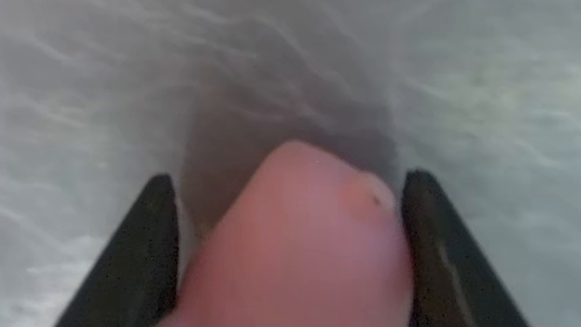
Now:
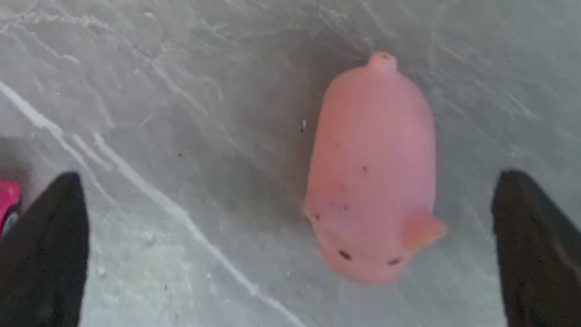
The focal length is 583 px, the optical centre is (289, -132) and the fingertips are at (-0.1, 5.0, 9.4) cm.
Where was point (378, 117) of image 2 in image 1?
[284, 264]
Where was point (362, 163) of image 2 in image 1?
out of view
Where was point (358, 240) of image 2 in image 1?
out of view
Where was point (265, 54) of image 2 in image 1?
[131, 134]
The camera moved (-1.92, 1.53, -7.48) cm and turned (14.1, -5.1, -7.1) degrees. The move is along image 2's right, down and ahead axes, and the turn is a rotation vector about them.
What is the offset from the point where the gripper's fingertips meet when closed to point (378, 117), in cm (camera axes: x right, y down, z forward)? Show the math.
Match in image 1: (284, 264)
Lens distortion: small
Without the rotation = (284, 264) rotated by (-14.1, 5.1, 7.1) degrees = (270, 520)
Disparity in y = 520 - 117 = 403 px
Pixels from centre = 520 - (-132) = 652 px
Depth = (focal length × move down - pixels from centre × move ahead) / disparity = (583 × 1.53 - 652 × (-7.48)) / 403 = (891.99 - (-4876.96)) / 403 = 5768.95 / 403 = 14.3 cm
Right of the camera ≈ 2.2 cm
Down from the camera ≈ 5.7 cm
Offset = (right, down, depth) - fingertips = (2.2, 5.7, 14.3) - (-0.1, 5.0, 9.4) = (2.3, 0.7, 4.9) cm
Is that point where the fingertips would close? no
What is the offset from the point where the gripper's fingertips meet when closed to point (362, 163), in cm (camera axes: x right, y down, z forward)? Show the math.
Match in image 1: out of view, so can't triangulate
Estimated depth ≈ 13.6 cm
Right of the camera ≈ 1.7 cm
Down from the camera ≈ 6.4 cm
Offset = (right, down, depth) - fingertips = (1.7, 6.4, 13.6) - (-0.1, 5.0, 9.4) = (1.8, 1.4, 4.2) cm
Is that point where the fingertips would close? no
